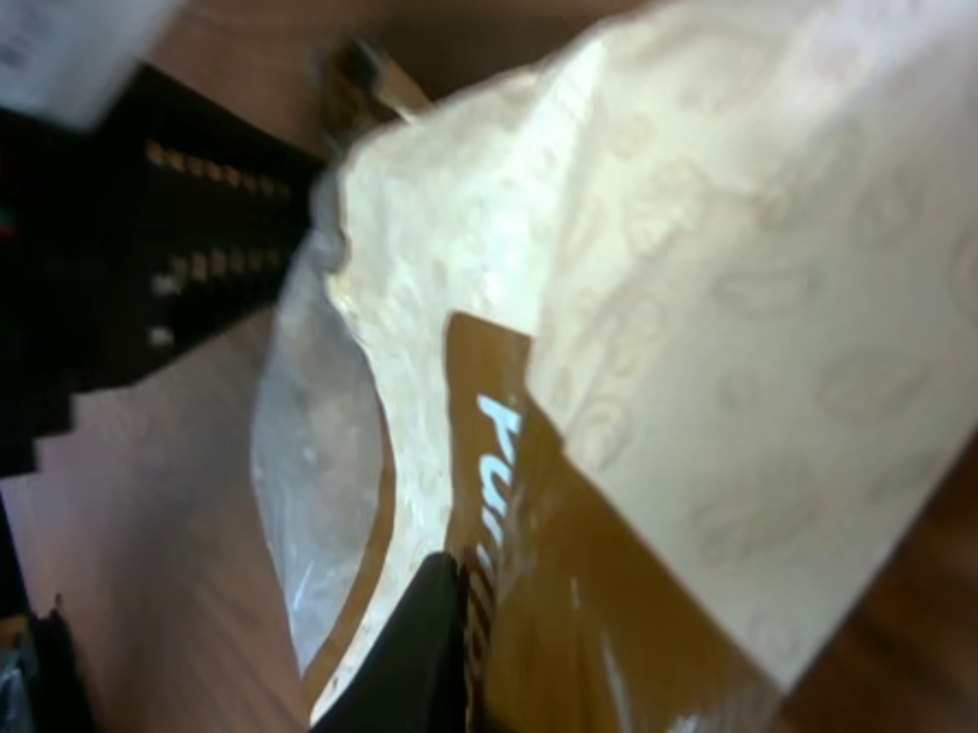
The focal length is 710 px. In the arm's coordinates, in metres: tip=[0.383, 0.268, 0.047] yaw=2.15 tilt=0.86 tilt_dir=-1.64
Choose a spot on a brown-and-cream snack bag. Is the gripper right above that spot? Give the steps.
Brown-and-cream snack bag: pixel (718, 243)
Going straight down, the gripper lands at: (721, 529)
Offset right in the image ≈ 0.000 m
Offset up in the image ≈ 0.055 m
Image right, in the arm's axes = (cos(yaw), sin(yaw)) = (cos(2.15), sin(2.15)) = (-0.547, 0.837)
Image up, in the arm's axes = (-sin(yaw), cos(yaw)) = (-0.837, -0.547)
Move = offset right · image right + offset up · image up = 0.000 · (-0.547, 0.837) + 0.055 · (-0.837, -0.547) = (-0.046, -0.030) m
Target = tip + move = (0.383, 0.268) + (-0.046, -0.030) = (0.337, 0.238) m
Distance to move = √((-0.046)² + (-0.030)²) = 0.055 m
Lined up (within 0.02 m)? 0.055 ≥ 0.02, so no
